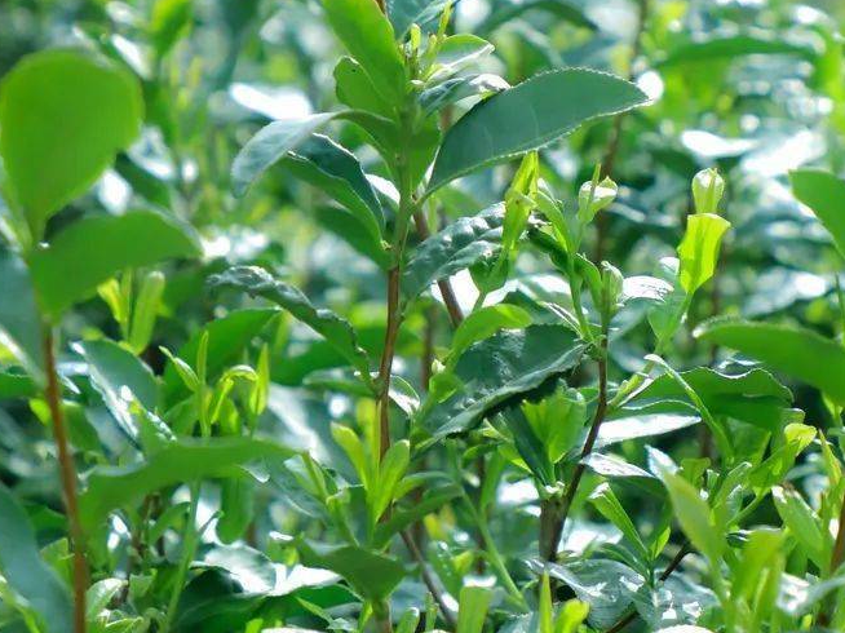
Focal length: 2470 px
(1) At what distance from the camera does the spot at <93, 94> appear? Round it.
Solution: The camera is 56 centimeters from the spot at <93, 94>.
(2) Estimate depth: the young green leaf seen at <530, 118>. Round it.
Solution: 71 centimeters.
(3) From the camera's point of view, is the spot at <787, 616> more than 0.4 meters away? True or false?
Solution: true
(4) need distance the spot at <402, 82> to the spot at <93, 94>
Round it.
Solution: It's about 17 centimeters.
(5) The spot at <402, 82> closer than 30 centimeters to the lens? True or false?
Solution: false
